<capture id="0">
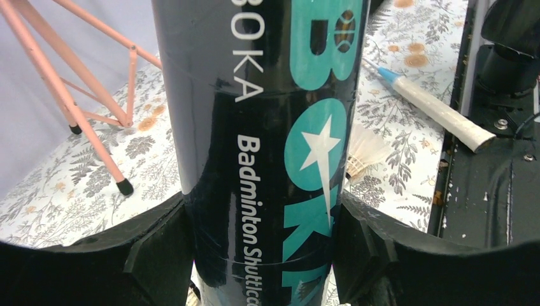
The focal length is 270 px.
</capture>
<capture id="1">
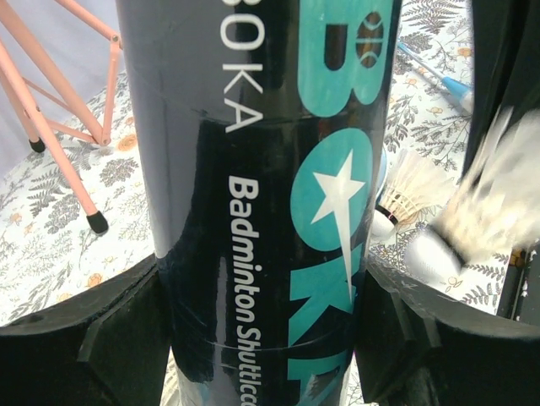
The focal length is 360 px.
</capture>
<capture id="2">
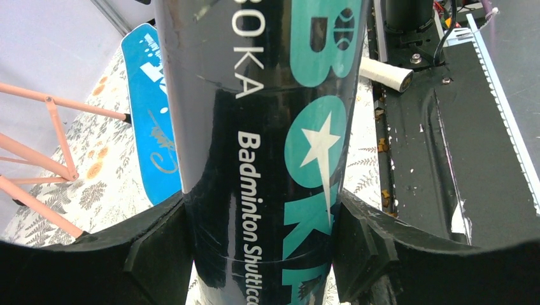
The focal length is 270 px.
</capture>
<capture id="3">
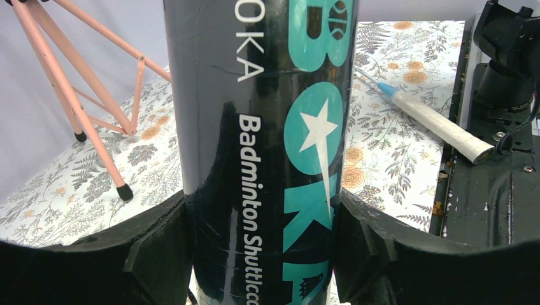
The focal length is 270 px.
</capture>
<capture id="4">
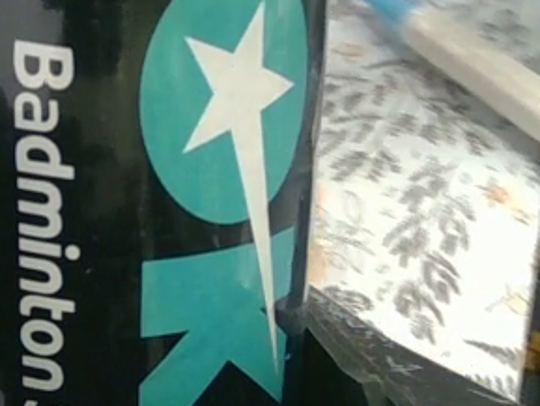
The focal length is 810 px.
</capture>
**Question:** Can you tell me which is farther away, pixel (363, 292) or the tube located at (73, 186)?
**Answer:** pixel (363, 292)

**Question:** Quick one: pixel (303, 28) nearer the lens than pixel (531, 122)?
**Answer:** Yes.

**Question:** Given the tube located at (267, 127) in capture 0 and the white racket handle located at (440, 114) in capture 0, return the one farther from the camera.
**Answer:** white racket handle

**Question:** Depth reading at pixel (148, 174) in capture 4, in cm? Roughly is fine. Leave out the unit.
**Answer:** 8

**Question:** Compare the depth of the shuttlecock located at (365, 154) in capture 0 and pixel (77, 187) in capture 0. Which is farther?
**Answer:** pixel (77, 187) in capture 0

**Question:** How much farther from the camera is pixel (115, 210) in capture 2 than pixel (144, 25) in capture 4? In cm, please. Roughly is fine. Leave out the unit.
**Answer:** 38

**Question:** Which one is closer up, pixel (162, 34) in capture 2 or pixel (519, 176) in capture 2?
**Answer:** pixel (162, 34) in capture 2

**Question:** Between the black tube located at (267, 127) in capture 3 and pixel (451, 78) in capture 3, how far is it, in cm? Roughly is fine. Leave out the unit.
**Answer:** 53

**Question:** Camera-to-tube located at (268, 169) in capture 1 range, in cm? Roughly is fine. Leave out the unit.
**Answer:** 7

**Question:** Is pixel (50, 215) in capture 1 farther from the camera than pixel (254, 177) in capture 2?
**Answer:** Yes.

